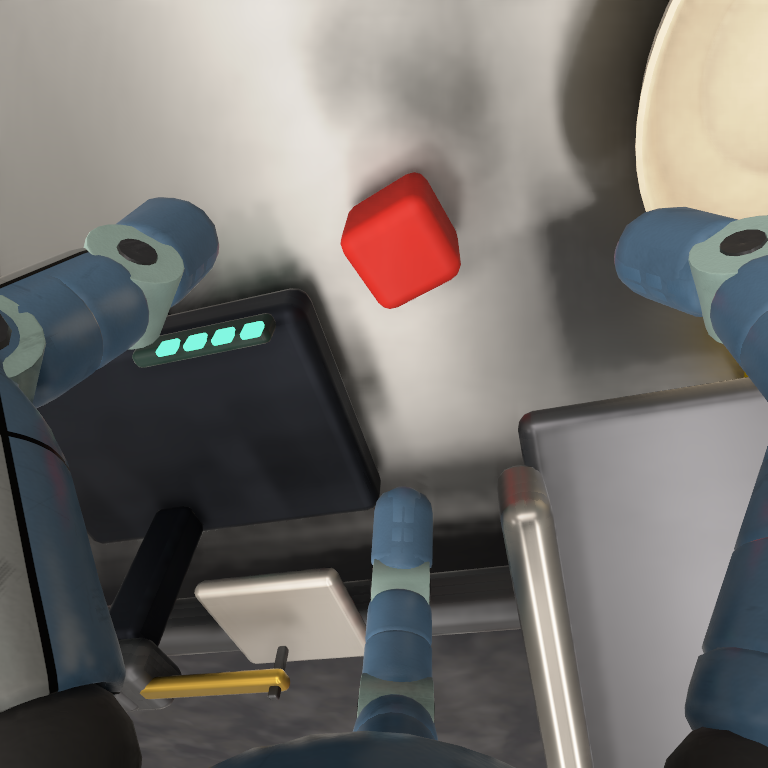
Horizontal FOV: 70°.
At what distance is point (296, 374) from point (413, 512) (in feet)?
0.323

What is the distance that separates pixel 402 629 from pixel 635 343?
17.4 cm

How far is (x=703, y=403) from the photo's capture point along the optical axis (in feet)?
0.464

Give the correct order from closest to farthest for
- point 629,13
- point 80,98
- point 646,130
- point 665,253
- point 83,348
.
point 83,348 < point 665,253 < point 646,130 < point 629,13 < point 80,98

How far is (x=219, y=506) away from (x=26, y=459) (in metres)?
0.248

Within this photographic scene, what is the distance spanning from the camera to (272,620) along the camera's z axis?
0.228 meters

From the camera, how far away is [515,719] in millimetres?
390

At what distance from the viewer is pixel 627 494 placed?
151mm

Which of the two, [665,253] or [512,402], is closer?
[665,253]

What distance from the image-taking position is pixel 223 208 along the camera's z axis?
0.220 meters

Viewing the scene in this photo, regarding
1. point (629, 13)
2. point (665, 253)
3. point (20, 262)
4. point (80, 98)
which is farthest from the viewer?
point (20, 262)

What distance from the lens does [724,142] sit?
0.188 metres

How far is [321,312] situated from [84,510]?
0.183 metres

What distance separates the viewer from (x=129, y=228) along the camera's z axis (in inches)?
3.89

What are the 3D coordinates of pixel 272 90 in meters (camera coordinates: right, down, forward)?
(-0.039, -0.104, 0.193)

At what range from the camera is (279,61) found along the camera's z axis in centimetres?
18.7

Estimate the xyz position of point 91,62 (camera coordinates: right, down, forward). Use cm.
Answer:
(-10.2, -11.2, 19.0)

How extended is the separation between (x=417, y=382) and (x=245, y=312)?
0.295 feet

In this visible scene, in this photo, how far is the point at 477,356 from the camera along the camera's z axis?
0.844 feet

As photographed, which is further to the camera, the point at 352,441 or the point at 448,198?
the point at 352,441

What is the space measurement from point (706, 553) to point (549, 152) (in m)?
0.144

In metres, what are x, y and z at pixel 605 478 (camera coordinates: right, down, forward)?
(0.061, 0.026, 0.150)

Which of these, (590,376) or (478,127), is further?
(590,376)
